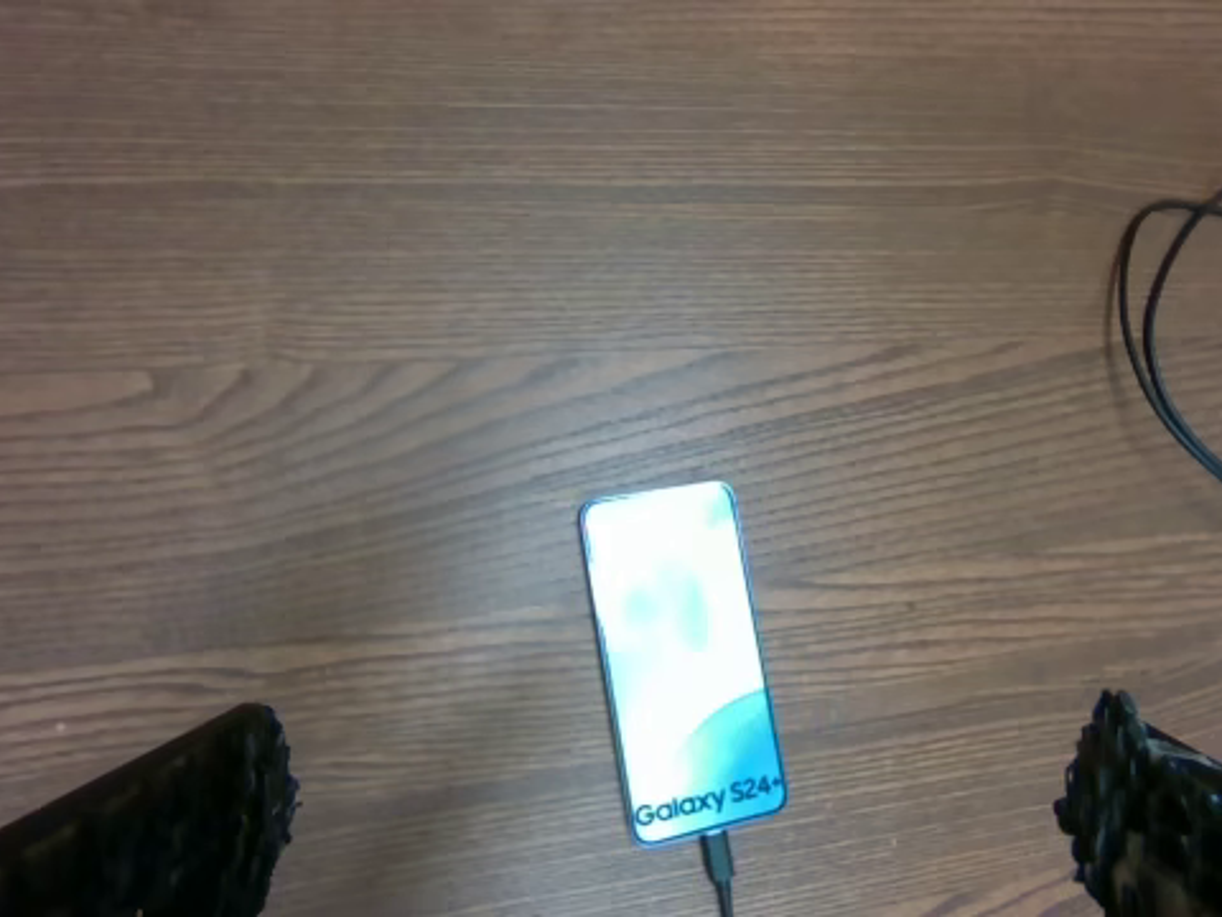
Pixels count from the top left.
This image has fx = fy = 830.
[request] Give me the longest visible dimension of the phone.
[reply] approximately 0.158 metres
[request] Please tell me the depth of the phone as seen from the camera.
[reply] approximately 0.389 metres
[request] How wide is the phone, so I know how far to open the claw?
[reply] approximately 0.074 metres
